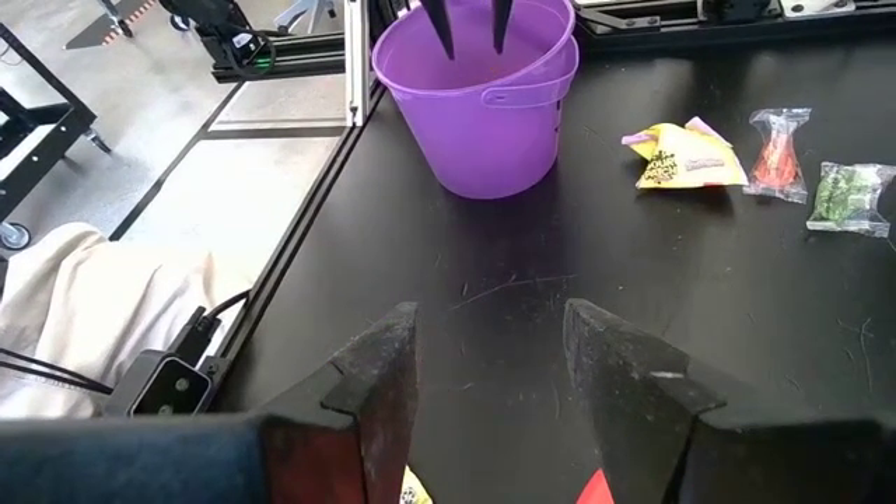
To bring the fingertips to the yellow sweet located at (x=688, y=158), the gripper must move 16 centimeters right, 0 centimeters up and 23 centimeters forward.
